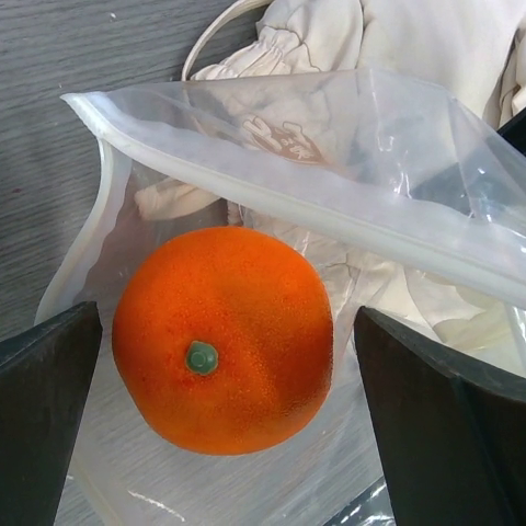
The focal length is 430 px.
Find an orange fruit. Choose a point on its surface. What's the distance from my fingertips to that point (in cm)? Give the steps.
Where the fingertips would meet: pixel (226, 314), depth ≈ 14.9 cm
Orange fruit: pixel (224, 318), depth ≈ 11.9 cm
Ahead = object depth - fingertip depth = 11.9 - 14.9 = -3.0 cm
Right of the fingertips ≈ 0.0 cm
Down from the fingertips ≈ -0.2 cm
Straight-line distance = sqrt(ahead^2 + right^2 + down^2) = sqrt((-3.0)^2 + 0.0^2 + (-0.2)^2) = 3.0 cm
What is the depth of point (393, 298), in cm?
23.3
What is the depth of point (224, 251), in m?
0.127
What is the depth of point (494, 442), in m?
0.071
